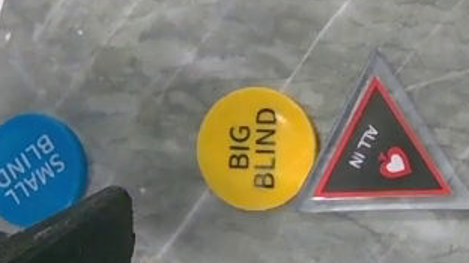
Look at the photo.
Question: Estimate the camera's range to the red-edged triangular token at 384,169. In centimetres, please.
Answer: The red-edged triangular token at 384,169 sits about 25.1 centimetres away.

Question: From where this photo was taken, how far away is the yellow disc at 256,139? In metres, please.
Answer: It's about 0.264 metres away.

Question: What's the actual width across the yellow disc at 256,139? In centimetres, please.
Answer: Close to 5.0 centimetres.

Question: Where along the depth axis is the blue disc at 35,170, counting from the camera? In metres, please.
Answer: The depth is 0.283 metres.

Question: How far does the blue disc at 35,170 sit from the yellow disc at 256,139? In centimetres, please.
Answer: Around 10.2 centimetres, point to point.

